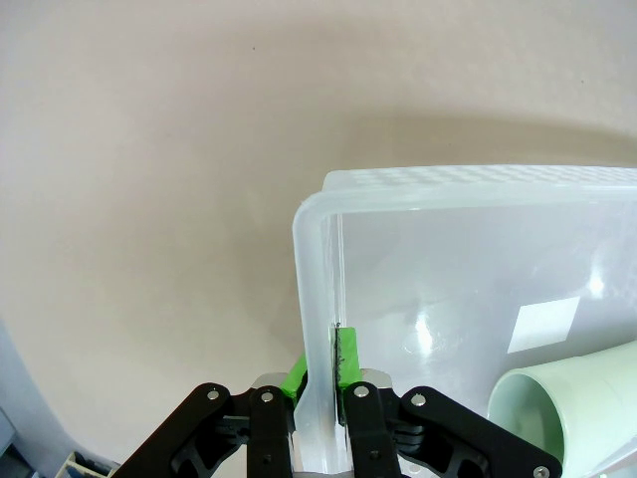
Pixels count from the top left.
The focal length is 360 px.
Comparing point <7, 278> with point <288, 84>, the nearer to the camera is point <288, 84>.
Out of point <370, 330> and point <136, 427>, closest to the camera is point <370, 330>.
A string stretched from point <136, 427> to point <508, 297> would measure 0.367m.
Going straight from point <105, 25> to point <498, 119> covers 0.233m.
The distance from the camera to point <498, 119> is 0.164m.
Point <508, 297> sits 0.201m from the camera.
